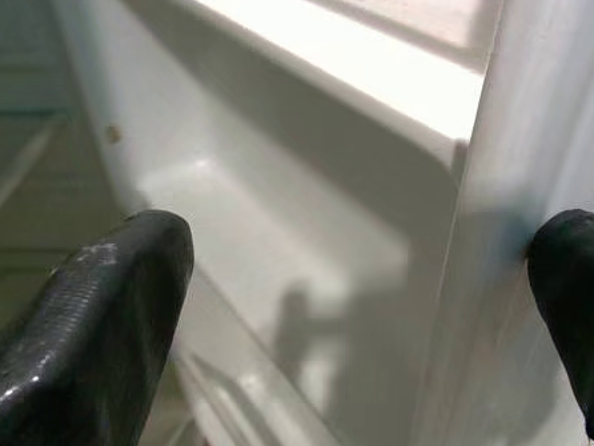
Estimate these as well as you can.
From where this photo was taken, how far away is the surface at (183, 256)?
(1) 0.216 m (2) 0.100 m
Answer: 2
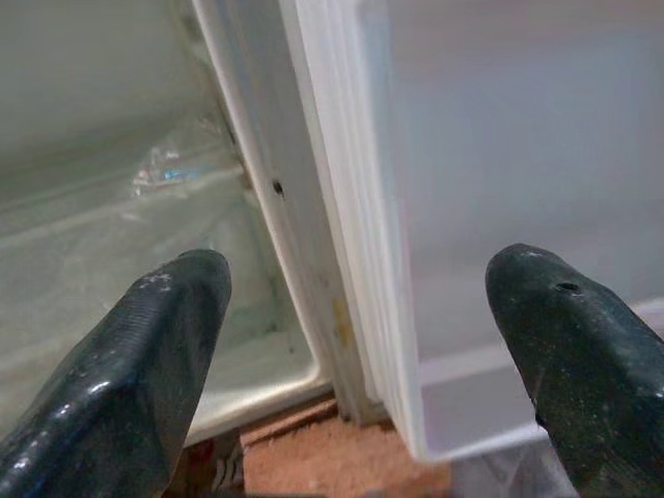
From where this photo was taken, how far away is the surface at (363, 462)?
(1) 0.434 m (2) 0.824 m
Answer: 1
